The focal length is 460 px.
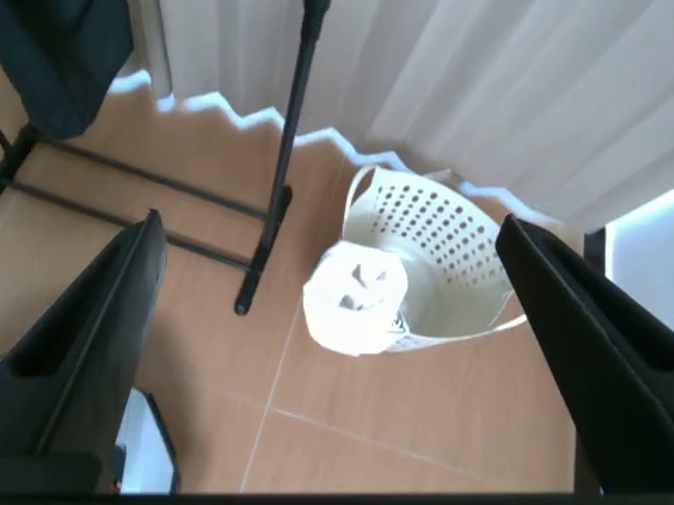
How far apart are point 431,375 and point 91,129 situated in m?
1.246

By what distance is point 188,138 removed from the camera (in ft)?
4.561

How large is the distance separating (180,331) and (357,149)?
0.789m

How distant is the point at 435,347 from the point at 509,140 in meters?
0.616

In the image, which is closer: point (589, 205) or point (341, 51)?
point (341, 51)

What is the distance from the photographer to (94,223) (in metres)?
1.220

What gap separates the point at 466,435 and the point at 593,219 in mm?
796

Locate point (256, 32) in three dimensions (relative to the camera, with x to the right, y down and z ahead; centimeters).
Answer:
(-21.0, -56.9, 115.0)

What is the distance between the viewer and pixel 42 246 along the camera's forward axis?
1163 millimetres

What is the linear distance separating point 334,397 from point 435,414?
11.16 inches

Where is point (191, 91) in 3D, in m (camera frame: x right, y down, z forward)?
(-0.458, -0.506, 1.383)

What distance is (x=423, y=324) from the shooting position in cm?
126.9

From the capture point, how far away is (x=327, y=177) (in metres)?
1.448

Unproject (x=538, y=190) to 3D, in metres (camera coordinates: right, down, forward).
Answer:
(0.624, -0.195, 1.456)

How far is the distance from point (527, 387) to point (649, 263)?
0.475m

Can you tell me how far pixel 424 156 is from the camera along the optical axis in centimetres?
144.8

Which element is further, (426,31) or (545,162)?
(545,162)

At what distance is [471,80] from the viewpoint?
1.140 m

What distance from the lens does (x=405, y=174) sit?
1.097m

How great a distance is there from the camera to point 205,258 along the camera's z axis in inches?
49.52

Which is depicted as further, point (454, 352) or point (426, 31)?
point (454, 352)
